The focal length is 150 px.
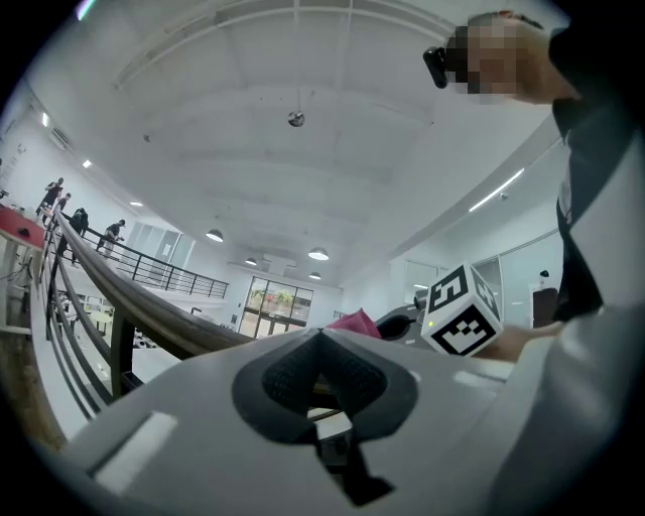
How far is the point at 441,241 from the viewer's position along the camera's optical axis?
2904 millimetres

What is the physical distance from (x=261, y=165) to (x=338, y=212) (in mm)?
2053

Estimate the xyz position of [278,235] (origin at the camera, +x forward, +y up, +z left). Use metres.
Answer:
(5.113, 0.760, 1.416)

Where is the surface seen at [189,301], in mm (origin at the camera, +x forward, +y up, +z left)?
(4140, -1520, 4411)

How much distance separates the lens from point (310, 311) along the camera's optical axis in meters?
6.54

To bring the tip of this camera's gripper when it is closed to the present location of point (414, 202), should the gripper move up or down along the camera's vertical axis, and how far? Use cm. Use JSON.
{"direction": "up", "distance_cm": 76.5}

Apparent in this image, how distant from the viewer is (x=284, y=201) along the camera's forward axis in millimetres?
3656

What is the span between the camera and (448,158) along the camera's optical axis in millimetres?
1070

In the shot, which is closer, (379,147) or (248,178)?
(379,147)

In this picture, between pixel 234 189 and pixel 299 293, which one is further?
pixel 299 293

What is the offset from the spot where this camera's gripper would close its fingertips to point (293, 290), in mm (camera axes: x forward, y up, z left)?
(6666, -1476, 1189)

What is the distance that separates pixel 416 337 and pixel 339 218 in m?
3.84

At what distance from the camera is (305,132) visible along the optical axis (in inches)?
80.61

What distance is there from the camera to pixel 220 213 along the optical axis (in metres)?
4.21

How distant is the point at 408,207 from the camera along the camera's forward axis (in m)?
1.86

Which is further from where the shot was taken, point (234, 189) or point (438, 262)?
point (234, 189)

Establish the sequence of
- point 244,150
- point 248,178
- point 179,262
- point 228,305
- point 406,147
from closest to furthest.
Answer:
point 406,147 < point 244,150 < point 248,178 < point 179,262 < point 228,305

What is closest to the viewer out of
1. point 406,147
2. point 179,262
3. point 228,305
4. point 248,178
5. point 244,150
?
point 406,147

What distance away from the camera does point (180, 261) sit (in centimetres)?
411.5

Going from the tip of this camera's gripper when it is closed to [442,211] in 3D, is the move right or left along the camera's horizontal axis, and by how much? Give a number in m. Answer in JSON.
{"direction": "right", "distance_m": 1.157}

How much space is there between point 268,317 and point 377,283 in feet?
17.33

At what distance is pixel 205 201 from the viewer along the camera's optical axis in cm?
374.6

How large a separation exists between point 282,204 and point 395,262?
3.00 m

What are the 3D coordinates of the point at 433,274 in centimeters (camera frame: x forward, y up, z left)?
(278.3, -37.0, -242.8)

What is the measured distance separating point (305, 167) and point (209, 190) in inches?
113.53

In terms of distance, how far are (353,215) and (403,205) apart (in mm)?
1711

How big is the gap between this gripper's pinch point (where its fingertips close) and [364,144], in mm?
2787
